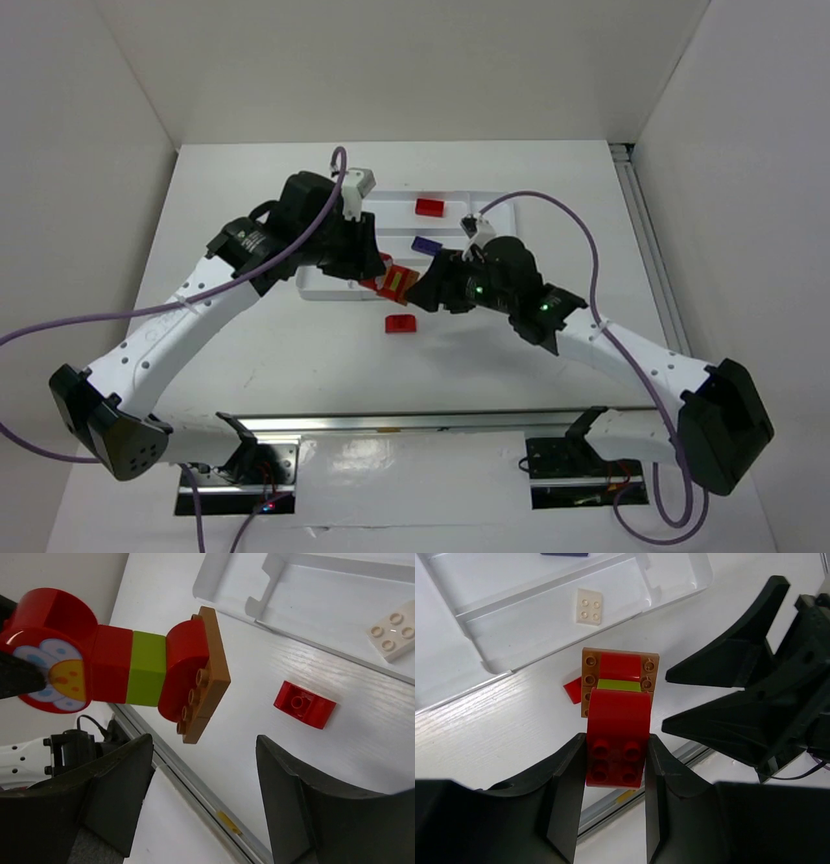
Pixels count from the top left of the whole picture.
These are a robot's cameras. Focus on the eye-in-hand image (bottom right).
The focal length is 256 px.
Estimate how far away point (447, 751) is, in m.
0.333
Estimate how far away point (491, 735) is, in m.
0.349
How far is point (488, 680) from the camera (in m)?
0.310
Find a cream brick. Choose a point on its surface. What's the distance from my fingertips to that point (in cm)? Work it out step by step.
Where the fingertips would meet: at (612, 739), depth ~ 14.9 cm
Cream brick: at (589, 606), depth ~ 36.3 cm
Ahead = object depth - fingertip depth = 36.3 - 14.9 = 21.4 cm
Right of the fingertips ~ -4.1 cm
Down from the fingertips ~ -16.6 cm
Total distance = sqrt(ahead**2 + right**2 + down**2) = sqrt(21.4**2 + (-4.1)**2 + (-16.6)**2) = 27.4 cm
